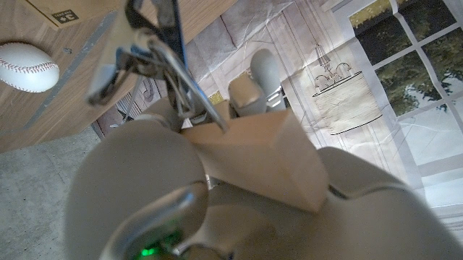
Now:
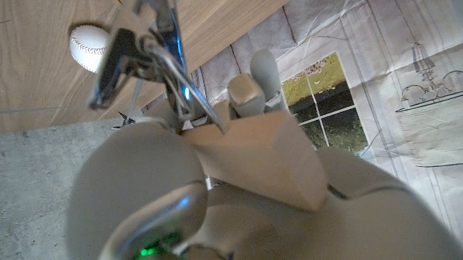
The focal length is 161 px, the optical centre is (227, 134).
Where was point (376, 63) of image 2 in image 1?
[295, 60]
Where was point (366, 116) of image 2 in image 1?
[294, 102]
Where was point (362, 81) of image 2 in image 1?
[288, 76]
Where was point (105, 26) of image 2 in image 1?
[36, 43]
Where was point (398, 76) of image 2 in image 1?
[310, 69]
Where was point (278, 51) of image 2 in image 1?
[222, 55]
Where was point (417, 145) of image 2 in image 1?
[329, 119]
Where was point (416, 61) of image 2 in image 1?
[319, 58]
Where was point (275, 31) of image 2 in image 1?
[218, 37]
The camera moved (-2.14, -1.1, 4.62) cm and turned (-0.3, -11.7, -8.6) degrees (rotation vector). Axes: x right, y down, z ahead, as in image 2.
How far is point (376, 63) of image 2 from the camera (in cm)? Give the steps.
In image 1: (295, 60)
Lens distortion: small, but non-square pixels can throw off triangulation
Depth ≈ 33.7 cm
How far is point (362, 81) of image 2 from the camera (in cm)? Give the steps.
In image 1: (288, 76)
Lens distortion: small, but non-square pixels can throw off triangulation
Depth ≈ 35.2 cm
